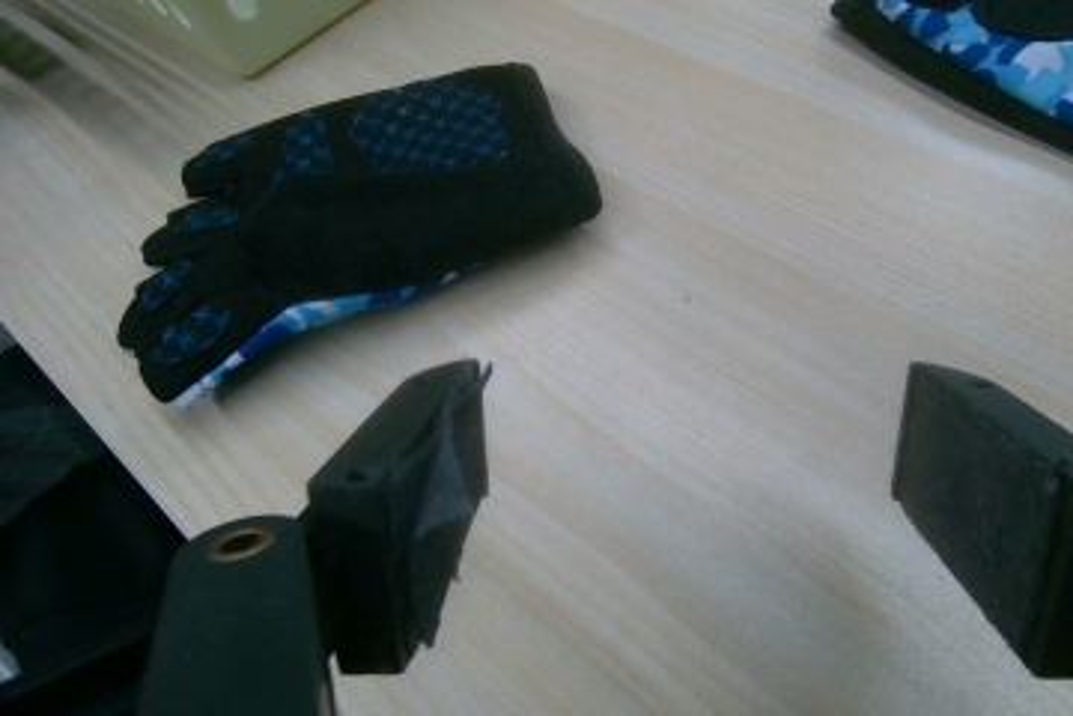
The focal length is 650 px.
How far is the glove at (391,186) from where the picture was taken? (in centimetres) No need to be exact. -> 16
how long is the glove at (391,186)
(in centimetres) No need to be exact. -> 12
